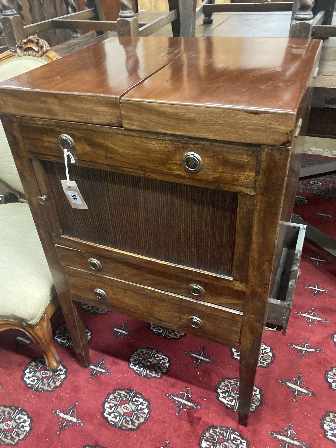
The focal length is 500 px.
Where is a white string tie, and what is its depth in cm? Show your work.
Pixel: (66, 163)
Opposite edges: (66, 148), (68, 186)
Apparent size = sqrt((68 - 66)**2 + (186 - 148)**2) = 38 px
True size ~ 7.4 cm
Depth = focal length * true size / apparent size = 500 * 7.4 / 38 = 97.4 cm
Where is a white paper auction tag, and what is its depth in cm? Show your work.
Pixel: (73, 195)
Opposite edges: (64, 180), (82, 208)
Apparent size = sqrt((82 - 64)**2 + (208 - 180)**2) = 33 px
True size ~ 6.7 cm
Depth = focal length * true size / apparent size = 500 * 6.7 / 33 = 101.5 cm
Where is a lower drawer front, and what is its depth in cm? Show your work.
Pixel: (154, 277)
Opposite edges: (58, 254), (244, 299)
Apparent size = sqrt((244 - 58)**2 + (299 - 254)**2) = 191 px
True size ~ 41.2 cm
Depth = focal length * true size / apparent size = 500 * 41.2 / 191 = 107.9 cm
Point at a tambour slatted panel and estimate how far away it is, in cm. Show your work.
Pixel: (149, 216)
Opposite edges: (51, 189), (234, 239)
Apparent size = sqrt((234 - 51)**2 + (239 - 189)**2) = 190 px
True size ~ 37.8 cm
Depth = focal length * true size / apparent size = 500 * 37.8 / 190 = 99.5 cm
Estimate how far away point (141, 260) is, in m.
1.07
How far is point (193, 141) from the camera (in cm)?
86.4
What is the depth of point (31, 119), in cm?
96.7
